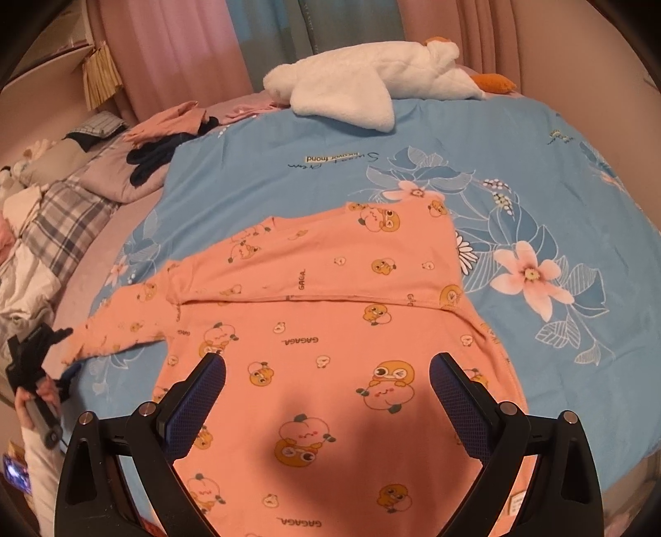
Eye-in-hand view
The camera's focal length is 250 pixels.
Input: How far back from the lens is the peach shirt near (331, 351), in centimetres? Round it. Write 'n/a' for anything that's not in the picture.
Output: about 22 centimetres
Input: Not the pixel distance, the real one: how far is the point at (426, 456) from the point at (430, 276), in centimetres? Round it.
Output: about 16 centimetres
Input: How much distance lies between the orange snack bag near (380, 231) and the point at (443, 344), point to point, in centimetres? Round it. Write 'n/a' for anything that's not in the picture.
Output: n/a
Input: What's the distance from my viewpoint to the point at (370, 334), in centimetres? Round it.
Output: about 22 centimetres
